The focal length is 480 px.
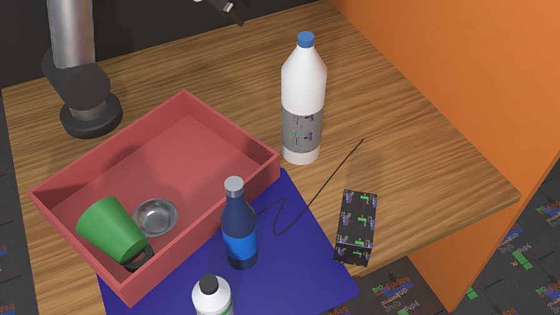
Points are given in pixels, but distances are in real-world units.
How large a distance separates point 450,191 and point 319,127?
31.1 cm

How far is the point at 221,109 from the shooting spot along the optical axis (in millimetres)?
1185

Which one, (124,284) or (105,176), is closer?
(124,284)

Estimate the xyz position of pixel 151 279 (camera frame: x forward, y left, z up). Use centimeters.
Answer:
(86.1, 23.0, -21.9)

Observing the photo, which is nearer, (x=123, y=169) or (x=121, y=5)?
(x=123, y=169)

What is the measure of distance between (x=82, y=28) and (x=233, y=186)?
491 mm

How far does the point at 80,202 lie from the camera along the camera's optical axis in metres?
1.000

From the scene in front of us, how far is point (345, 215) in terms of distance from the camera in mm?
896

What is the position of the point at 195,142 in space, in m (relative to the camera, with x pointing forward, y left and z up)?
(1.109, 0.194, 0.035)

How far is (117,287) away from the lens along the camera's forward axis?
80.2 centimetres

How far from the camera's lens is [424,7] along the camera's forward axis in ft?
3.606

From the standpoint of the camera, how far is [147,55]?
1320 mm

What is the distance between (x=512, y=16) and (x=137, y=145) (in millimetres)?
811

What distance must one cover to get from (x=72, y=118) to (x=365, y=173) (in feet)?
2.246

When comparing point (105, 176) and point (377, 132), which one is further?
point (377, 132)

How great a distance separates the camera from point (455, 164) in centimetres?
107.1

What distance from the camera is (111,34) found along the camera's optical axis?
1264 millimetres
